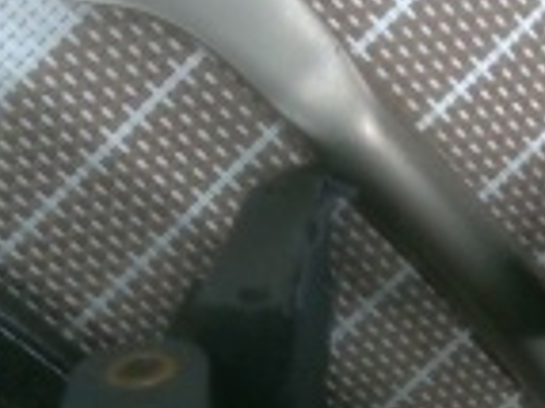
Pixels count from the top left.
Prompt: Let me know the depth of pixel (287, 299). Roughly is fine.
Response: 7cm

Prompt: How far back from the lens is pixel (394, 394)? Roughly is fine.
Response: 11cm

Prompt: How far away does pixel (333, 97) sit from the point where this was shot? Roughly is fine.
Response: 8cm

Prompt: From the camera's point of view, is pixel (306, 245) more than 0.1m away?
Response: no

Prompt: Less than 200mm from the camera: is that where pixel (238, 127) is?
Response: yes

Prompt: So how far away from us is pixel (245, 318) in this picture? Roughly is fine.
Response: 7cm

